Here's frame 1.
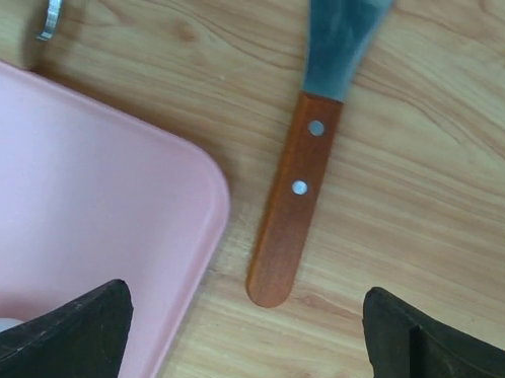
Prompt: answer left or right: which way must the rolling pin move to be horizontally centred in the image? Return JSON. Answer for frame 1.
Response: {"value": "right"}

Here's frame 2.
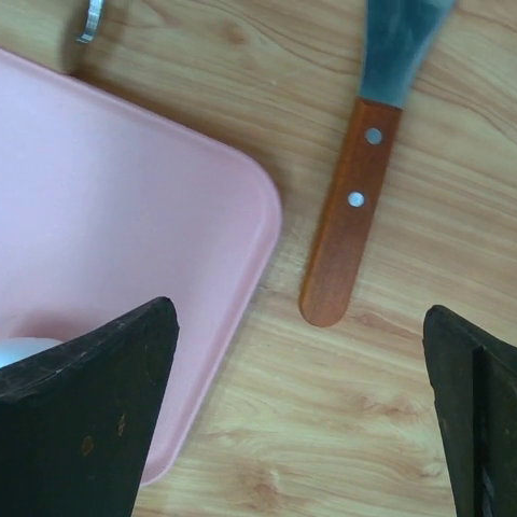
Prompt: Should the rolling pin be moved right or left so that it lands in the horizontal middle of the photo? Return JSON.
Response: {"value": "right"}

